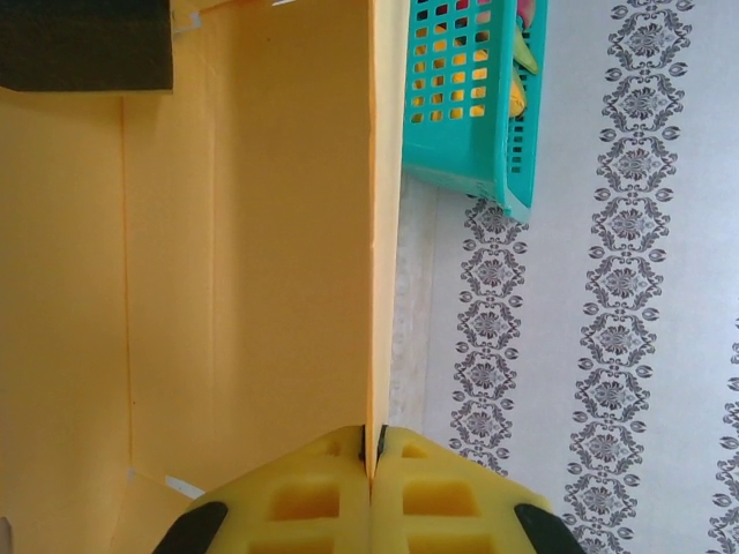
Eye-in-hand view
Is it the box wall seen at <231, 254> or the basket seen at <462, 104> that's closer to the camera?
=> The box wall
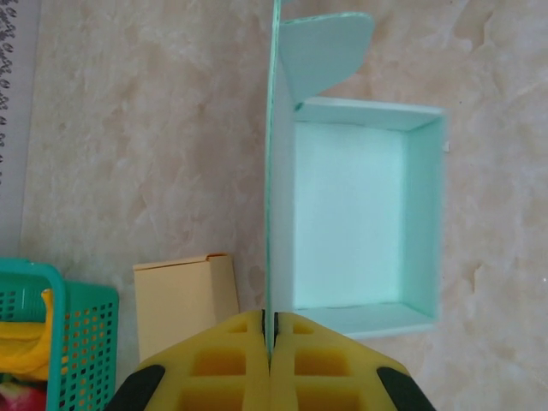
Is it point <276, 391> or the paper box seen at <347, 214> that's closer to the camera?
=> Point <276, 391>
